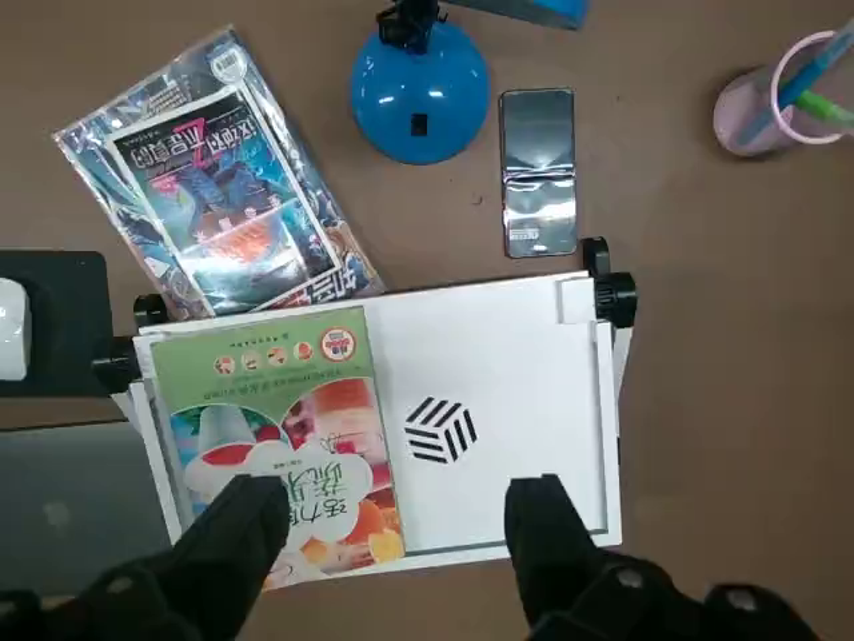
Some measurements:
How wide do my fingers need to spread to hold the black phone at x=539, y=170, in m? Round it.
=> About 0.08 metres, judging by the image.
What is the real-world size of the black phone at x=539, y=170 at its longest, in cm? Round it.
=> 17 centimetres, roughly.
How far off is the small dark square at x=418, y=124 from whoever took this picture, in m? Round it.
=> Roughly 0.50 metres from the viewpoint.
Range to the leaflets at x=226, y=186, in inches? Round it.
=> About 20 inches from the camera.
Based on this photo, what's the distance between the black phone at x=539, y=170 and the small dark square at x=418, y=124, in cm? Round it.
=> 13 centimetres or so.
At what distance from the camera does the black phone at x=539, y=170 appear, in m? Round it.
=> It's roughly 0.53 metres from the lens.
